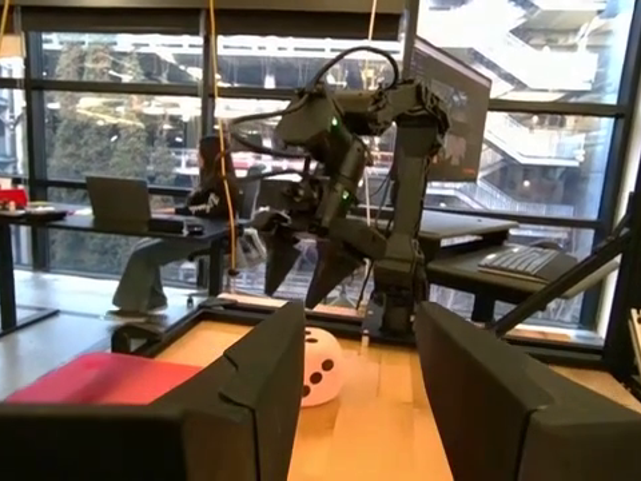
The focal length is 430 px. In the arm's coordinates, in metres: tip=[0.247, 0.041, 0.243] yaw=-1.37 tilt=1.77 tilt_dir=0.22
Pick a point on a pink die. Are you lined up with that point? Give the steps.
Pink die: pixel (323, 354)
Going straight down, the gripper lands: below the picture
Gap right in the picture ≈ 0.003 m
Gap up in the picture ≈ 0.399 m
Picture right, in the arm's axes = (cos(yaw), sin(yaw)) = (cos(-1.37), sin(-1.37)) = (0.199, -0.980)
Picture up, in the arm's axes = (-sin(yaw), cos(yaw)) = (0.980, 0.199)
Move = gap right * picture right + gap up * picture up = 0.003 * (0.199, -0.980) + 0.399 * (0.980, 0.199) = (0.392, 0.076) m
New position = tip + move = (0.247, 0.041) + (0.392, 0.076) = (0.639, 0.117) m
Length of the move = sqrt(0.392^2 + 0.076^2) = 0.399 m
Lined up (within 0.02 m)? 0.399 >= 0.02, so no
